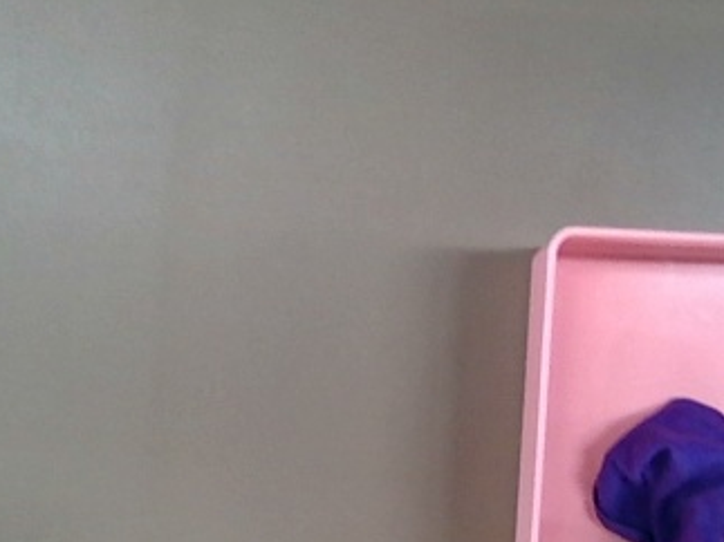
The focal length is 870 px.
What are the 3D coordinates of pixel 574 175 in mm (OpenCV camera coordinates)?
(142, -62, 586)

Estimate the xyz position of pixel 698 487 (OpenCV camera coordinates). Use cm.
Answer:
(21.4, 13.7, 53.4)

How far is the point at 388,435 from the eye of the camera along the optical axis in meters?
0.589

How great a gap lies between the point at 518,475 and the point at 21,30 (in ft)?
1.462

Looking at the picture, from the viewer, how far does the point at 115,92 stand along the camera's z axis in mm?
589

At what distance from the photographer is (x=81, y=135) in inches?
23.21

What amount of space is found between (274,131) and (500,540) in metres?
0.320

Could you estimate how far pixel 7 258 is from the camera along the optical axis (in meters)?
0.591

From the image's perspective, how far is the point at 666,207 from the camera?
0.585m

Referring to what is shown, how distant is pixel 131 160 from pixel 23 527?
0.266m

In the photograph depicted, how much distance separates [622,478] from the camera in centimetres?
55.9

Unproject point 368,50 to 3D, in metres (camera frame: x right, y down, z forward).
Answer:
(0.005, -0.142, 0.587)

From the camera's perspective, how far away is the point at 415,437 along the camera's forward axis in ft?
1.933

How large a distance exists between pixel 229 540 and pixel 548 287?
0.934 feet

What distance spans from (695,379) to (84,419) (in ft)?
1.381

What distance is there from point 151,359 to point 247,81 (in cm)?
19.6

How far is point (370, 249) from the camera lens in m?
0.588

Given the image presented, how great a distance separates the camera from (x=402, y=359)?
58.9cm
